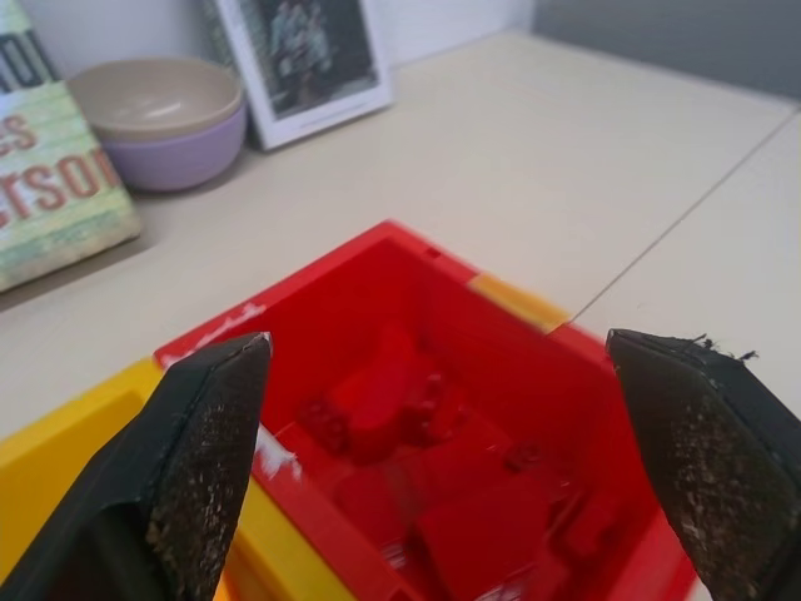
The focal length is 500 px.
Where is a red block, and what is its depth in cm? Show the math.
Pixel: (498, 544)
Opposite edges: (434, 563), (548, 511)
Size in the image = √((548 − 434)² + (563 − 511)²) = 125 px
Actual size ≈ 4.7 cm
Distance from the camera = focal length × actual size / size in the image = 500 × 4.7 / 125 = 18.8 cm
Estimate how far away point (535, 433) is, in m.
0.210
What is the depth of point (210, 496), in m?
0.071
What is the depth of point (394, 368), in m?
0.231
